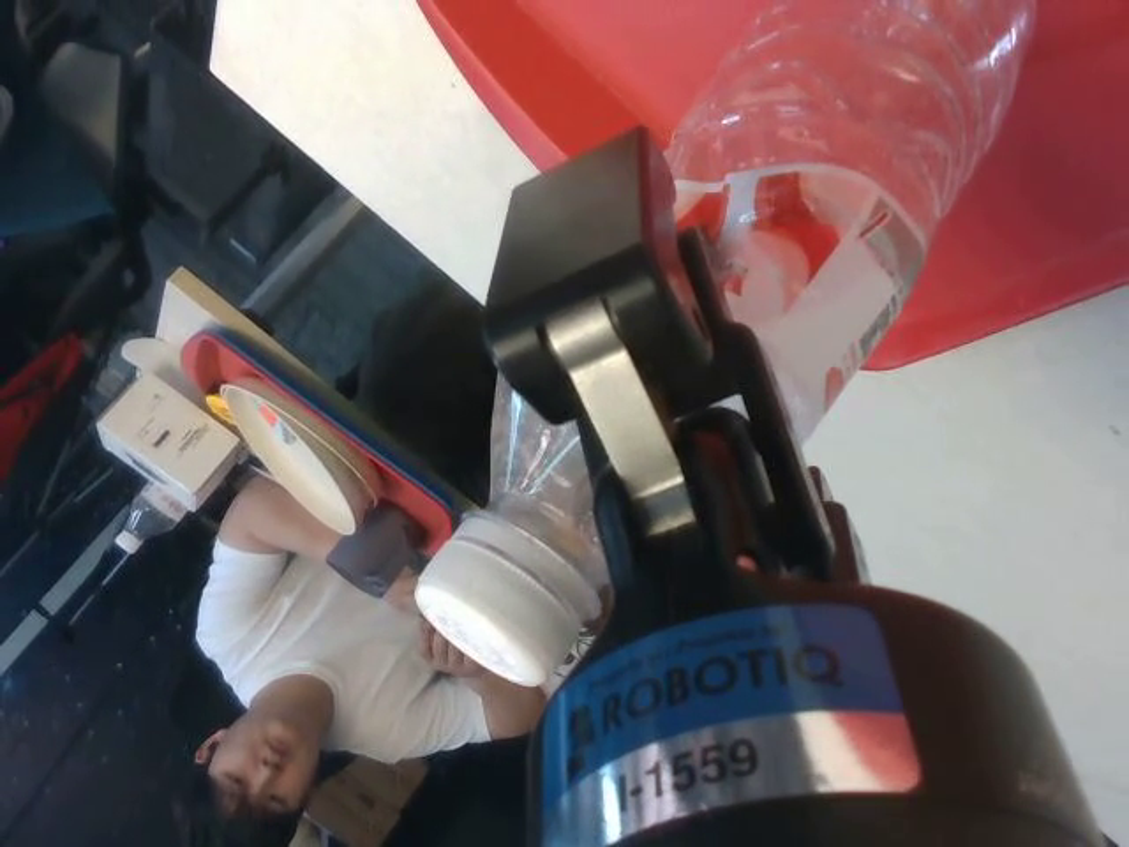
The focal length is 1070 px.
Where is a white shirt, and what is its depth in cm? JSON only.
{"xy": [279, 616], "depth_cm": 176.6}
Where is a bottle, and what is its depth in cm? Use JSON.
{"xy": [833, 140], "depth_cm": 23.9}
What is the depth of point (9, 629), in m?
3.601
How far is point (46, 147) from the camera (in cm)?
184.7
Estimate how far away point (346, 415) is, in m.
1.181
